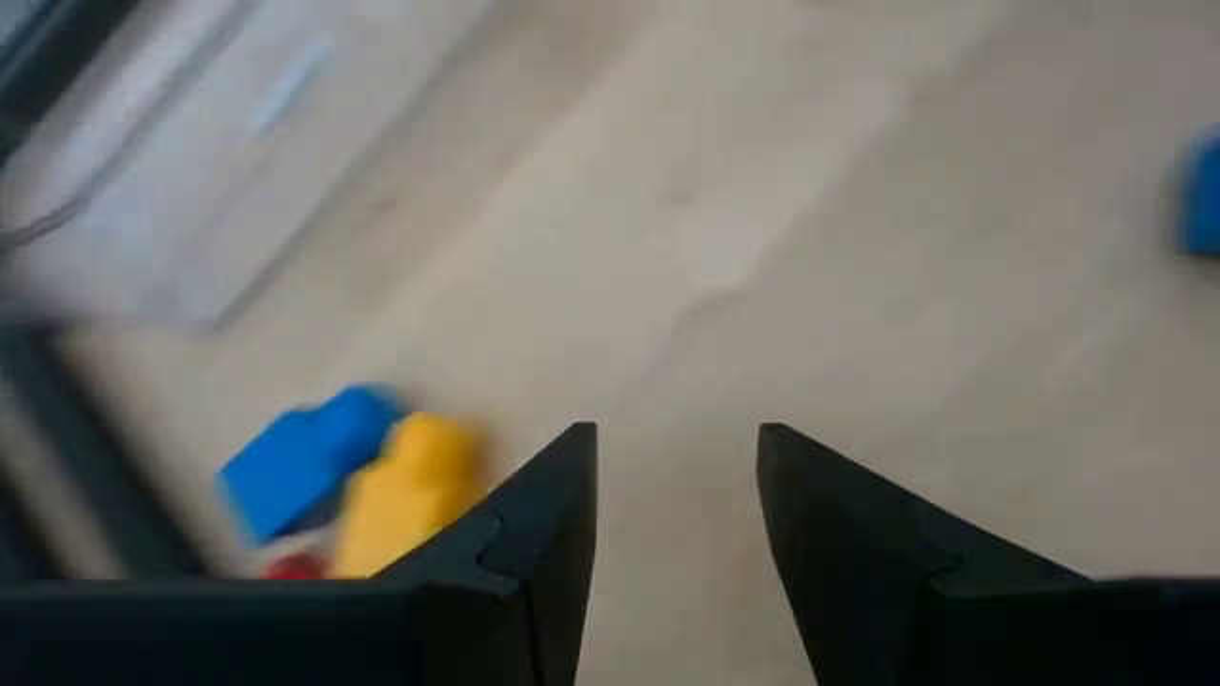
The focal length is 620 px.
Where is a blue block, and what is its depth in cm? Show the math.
Pixel: (286, 475)
Endpoints: (240, 516), (379, 391)
Span in the image = √((379 - 240)² + (516 - 391)²) = 187 px
True span ≈ 6.3 cm
Depth = focal length · true span / span in the image = 620 · 6.3 / 187 = 20.9 cm
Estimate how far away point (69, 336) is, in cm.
27.5
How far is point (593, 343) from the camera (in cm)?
22.0
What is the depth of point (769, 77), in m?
0.22
